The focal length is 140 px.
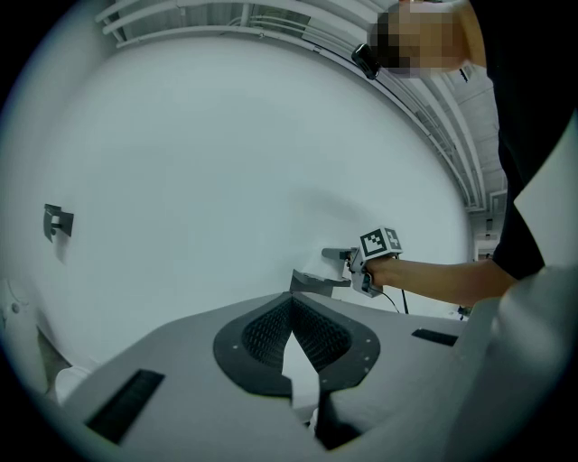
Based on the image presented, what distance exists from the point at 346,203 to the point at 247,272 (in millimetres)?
438

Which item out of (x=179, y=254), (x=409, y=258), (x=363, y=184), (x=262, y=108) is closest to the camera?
(x=179, y=254)

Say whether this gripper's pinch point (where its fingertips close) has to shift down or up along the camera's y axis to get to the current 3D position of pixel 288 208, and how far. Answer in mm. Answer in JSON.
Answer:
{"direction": "up", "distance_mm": 121}

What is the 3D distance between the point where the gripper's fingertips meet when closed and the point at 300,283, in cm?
32.2

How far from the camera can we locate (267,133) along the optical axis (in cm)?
43.0

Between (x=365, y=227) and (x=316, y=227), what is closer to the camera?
(x=316, y=227)

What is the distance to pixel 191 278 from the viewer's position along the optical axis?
33.3 cm

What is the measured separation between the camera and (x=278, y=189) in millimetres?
430

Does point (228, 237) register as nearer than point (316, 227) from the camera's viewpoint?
Yes

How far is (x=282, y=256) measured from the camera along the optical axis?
42.1cm

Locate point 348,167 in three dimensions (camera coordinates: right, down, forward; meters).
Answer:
(0.252, -0.269, 0.531)

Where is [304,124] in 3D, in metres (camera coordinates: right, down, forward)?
(0.063, -0.440, 0.481)

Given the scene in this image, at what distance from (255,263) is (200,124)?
521 millimetres

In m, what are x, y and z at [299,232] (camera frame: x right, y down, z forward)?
(0.032, 0.009, 0.443)

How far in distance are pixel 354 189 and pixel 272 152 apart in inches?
14.25

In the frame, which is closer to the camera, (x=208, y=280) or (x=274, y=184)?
(x=208, y=280)

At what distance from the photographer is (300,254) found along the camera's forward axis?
43.8 centimetres

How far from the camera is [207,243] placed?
1.165ft

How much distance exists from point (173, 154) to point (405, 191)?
1.148 meters

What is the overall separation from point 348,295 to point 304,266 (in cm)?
24.1

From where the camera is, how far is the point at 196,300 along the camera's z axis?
0.333 meters

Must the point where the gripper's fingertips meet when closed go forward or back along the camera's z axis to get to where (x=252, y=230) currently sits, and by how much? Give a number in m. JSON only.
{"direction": "forward", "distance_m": 0.287}

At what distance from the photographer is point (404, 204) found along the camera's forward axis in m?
0.656

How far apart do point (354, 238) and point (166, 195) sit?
673 mm

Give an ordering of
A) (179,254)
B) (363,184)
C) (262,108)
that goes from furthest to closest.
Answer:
(363,184) → (262,108) → (179,254)

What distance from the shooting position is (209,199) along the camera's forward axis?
1.191ft

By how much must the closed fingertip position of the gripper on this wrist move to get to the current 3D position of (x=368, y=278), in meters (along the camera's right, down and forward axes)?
(0.181, 0.064, 0.182)
